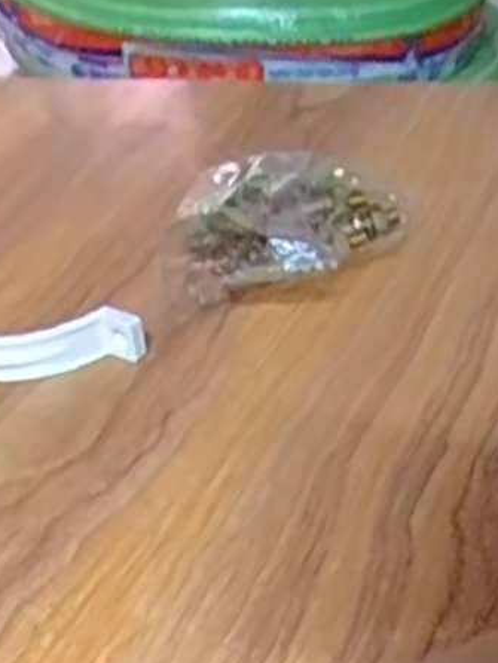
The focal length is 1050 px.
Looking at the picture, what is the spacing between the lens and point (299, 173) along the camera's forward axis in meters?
0.564

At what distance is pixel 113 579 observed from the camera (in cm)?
37.7

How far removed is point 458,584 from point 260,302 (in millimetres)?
223

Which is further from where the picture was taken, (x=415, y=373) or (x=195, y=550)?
(x=415, y=373)

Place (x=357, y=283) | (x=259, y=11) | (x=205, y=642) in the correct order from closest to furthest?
(x=205, y=642)
(x=357, y=283)
(x=259, y=11)

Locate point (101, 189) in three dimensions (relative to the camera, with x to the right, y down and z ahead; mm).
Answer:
(-96, -92, 711)

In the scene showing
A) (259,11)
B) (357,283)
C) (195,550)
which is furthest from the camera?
(259,11)

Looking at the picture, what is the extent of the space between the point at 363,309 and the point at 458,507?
150mm

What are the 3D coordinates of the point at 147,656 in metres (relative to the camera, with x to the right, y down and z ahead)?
(-0.034, 0.109, 0.343)

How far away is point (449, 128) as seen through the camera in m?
0.693

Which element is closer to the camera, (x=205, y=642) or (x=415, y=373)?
(x=205, y=642)

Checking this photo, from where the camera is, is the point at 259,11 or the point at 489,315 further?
the point at 259,11

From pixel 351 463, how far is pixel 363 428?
0.067 feet

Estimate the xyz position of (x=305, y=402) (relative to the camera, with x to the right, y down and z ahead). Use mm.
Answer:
(25, 31, 459)

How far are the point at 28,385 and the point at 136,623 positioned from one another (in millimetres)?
173

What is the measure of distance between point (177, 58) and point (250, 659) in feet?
2.447

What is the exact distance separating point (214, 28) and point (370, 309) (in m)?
0.523

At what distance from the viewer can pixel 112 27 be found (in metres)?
0.981

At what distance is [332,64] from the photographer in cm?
97.5

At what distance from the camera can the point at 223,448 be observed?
440 millimetres

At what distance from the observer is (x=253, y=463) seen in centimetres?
43.0

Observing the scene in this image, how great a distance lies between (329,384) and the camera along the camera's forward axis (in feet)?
1.533

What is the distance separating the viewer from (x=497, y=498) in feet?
1.288
